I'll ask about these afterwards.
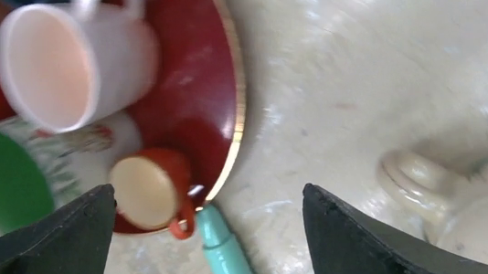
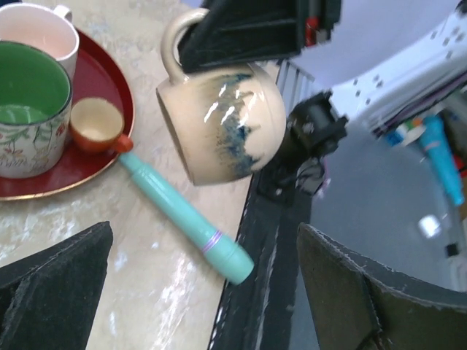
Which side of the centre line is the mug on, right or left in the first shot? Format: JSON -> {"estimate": "left"}
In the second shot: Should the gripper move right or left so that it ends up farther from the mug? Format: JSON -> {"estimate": "right"}
